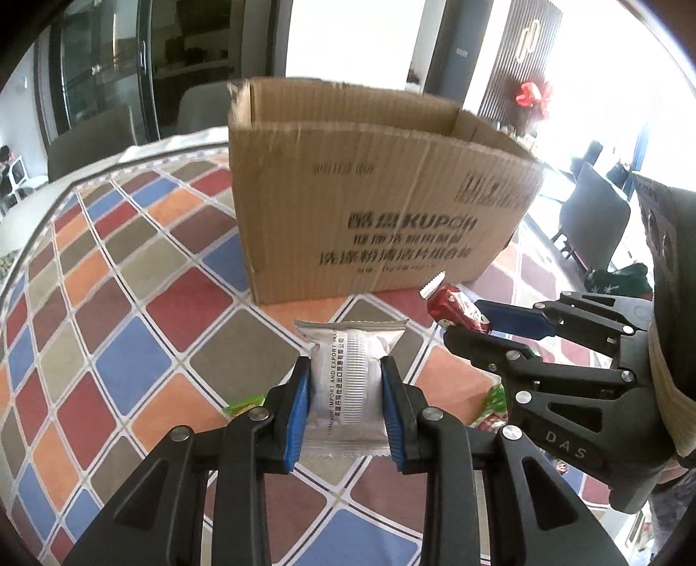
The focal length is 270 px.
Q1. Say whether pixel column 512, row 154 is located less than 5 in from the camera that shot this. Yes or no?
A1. no

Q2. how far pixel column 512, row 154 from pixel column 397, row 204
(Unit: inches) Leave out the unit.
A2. 5.8

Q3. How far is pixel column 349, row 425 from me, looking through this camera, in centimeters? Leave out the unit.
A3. 9.4

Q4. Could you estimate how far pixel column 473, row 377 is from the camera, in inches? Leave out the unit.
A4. 8.0

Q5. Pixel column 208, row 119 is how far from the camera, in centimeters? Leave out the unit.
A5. 46.0

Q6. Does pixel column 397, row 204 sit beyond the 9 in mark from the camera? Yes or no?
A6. no

